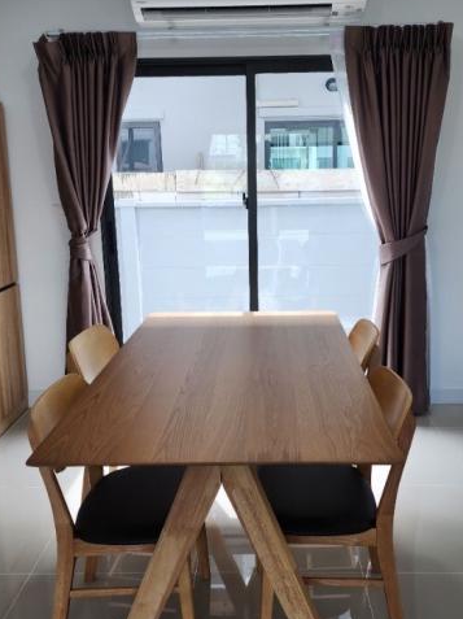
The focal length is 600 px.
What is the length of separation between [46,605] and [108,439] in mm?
881

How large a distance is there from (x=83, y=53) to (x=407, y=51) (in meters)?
1.75

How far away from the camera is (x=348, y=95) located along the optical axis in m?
3.20

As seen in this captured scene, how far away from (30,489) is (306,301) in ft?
6.32

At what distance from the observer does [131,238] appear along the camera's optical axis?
3.75 meters

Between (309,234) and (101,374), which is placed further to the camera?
(309,234)

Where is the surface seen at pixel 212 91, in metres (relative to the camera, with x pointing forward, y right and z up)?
(3.44, -0.11, 1.28)

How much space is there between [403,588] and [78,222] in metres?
2.45

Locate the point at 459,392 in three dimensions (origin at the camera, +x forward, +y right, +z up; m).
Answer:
(3.64, 1.40, -0.51)

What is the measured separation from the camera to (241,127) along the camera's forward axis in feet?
11.4

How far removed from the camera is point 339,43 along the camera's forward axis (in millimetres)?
3173

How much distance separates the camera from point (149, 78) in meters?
3.45

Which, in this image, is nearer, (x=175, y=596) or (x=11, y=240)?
(x=175, y=596)

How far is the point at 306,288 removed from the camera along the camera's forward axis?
3.80 meters

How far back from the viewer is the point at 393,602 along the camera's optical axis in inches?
70.5

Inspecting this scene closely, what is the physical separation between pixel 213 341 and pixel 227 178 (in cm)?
149

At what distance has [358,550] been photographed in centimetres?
233

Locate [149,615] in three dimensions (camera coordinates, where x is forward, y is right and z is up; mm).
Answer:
(1662, -218, -819)

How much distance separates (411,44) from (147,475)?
100 inches

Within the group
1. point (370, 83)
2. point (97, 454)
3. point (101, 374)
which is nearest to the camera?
point (97, 454)

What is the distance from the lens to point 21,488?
9.38 feet

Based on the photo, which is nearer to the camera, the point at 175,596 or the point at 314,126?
the point at 175,596

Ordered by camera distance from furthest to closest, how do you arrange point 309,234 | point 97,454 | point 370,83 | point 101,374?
point 309,234
point 370,83
point 101,374
point 97,454
